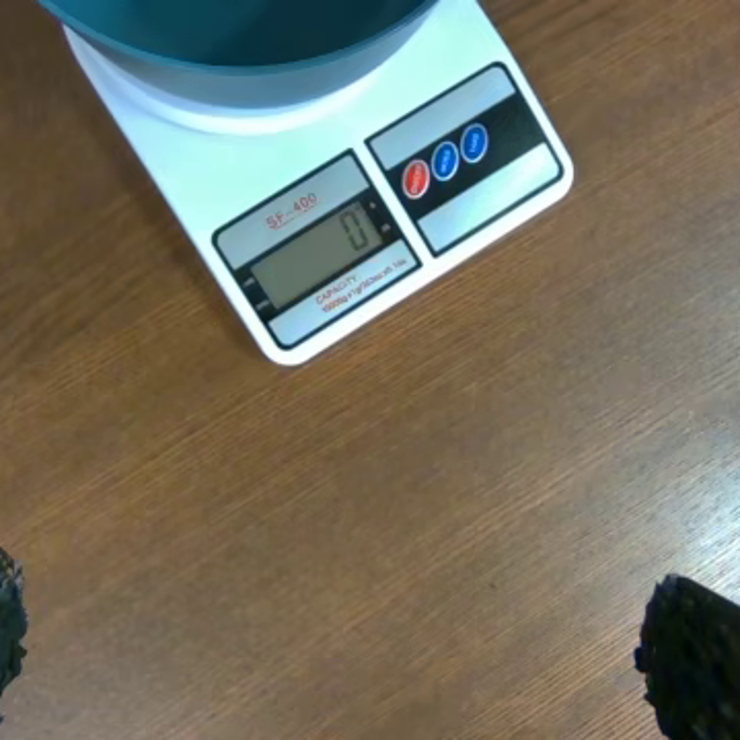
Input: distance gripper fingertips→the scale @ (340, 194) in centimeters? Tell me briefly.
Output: Something like 20.5 centimeters.
